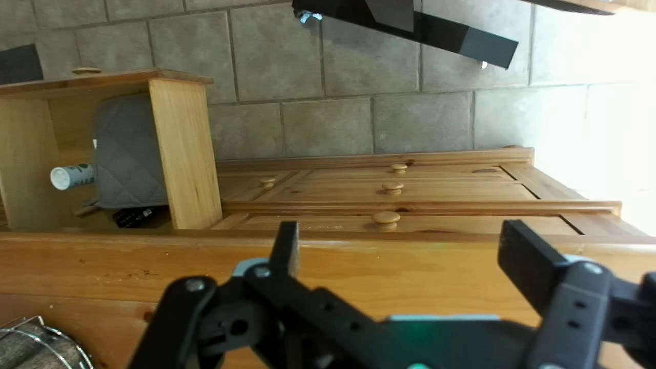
Depth comparison between the surface at (x=521, y=81) and the surface at (x=39, y=136): which is farther? -> The surface at (x=521, y=81)
Calculate the distance from the surface at (x=521, y=81) to the surface at (x=586, y=148). A rough figure will do. Write numbers in words. -> Two hundred seventy-four millimetres
Tell me if the surface at (x=90, y=314) is beyond 1000 millimetres from the camera. Write 1 for yes and 0 for no. -> 0
please estimate depth for the surface at (x=300, y=89)
A rough figure will do. Write numbers in words. -> One thousand two hundred fifty-two millimetres
Could you figure out which of the surface at (x=213, y=62) and the surface at (x=586, y=148) is farther away? -> The surface at (x=213, y=62)
